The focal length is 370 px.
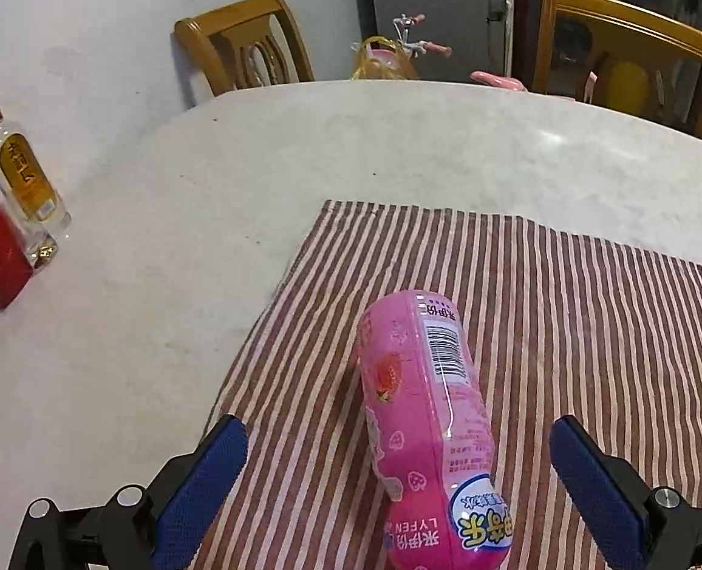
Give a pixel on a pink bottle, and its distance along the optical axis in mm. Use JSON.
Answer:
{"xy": [429, 447], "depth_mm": 124}

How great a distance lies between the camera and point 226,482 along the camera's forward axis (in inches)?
3.75

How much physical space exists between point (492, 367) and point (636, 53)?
2.375ft

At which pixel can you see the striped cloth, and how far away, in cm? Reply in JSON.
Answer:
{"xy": [641, 326], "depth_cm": 18.6}

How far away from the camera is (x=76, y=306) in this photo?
0.30 m

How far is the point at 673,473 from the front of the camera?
0.12 m

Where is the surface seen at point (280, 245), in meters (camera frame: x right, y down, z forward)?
(-0.056, -0.031, 0.291)

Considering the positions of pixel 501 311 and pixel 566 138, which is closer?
pixel 501 311

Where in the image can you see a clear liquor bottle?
[22, 181]

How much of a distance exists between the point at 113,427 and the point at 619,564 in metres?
0.28

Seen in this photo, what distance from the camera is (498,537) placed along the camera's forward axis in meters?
0.10

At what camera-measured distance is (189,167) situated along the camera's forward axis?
43.3 cm

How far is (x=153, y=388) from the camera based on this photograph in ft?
0.73

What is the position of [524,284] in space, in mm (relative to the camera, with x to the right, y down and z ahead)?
(112, -2, 225)

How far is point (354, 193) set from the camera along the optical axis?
320 mm

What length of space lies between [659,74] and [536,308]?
0.68m

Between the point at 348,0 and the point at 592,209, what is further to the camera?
the point at 348,0

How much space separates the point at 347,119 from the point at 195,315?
0.31 metres

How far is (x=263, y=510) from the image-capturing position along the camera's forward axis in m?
0.16

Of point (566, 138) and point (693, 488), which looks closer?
point (693, 488)
